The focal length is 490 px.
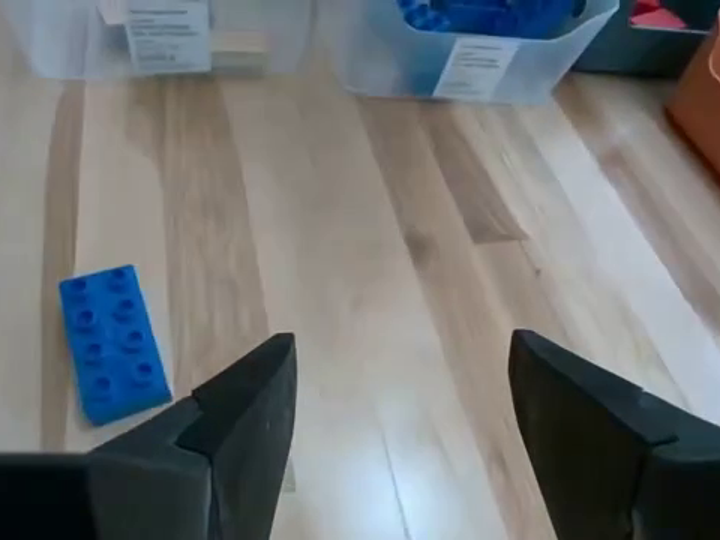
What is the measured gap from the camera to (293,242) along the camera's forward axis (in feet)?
0.91

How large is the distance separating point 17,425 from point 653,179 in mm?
430

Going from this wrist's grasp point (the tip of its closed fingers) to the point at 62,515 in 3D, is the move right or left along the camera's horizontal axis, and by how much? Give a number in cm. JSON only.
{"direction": "left", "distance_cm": 3.2}

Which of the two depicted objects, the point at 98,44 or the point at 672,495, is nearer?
the point at 672,495

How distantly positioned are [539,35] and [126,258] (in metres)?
0.36

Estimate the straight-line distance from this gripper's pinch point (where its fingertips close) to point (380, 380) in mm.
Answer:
137

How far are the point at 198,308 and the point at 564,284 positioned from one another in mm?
214

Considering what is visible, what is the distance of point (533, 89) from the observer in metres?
0.38

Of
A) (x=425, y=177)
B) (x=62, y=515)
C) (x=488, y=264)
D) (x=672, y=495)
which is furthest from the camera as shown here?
(x=425, y=177)

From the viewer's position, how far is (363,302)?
263mm

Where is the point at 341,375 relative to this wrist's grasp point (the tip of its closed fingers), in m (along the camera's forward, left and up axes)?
(0.129, 0.018, -0.033)

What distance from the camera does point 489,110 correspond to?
0.38m

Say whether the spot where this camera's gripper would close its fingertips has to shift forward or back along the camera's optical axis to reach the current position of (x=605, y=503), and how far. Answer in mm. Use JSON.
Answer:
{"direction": "back", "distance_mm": 40}

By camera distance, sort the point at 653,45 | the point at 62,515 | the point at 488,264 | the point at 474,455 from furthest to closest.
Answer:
the point at 653,45
the point at 488,264
the point at 474,455
the point at 62,515

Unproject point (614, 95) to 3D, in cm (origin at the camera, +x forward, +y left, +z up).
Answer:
(42.9, -22.4, 15.4)

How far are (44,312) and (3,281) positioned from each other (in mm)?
27

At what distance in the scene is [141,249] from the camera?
25.3 cm

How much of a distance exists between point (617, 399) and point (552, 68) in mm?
357

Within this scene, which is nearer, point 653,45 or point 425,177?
point 425,177

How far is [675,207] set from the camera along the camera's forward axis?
360 mm

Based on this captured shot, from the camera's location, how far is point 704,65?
38.2 centimetres

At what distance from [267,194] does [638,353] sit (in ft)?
0.78

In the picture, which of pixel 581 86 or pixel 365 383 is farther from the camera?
pixel 581 86

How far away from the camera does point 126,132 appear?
0.967ft

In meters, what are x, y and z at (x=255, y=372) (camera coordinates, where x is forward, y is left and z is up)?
(0.084, 0.018, -0.018)

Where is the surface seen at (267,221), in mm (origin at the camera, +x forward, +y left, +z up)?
(280, 54, 28)

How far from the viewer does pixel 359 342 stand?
25.0cm
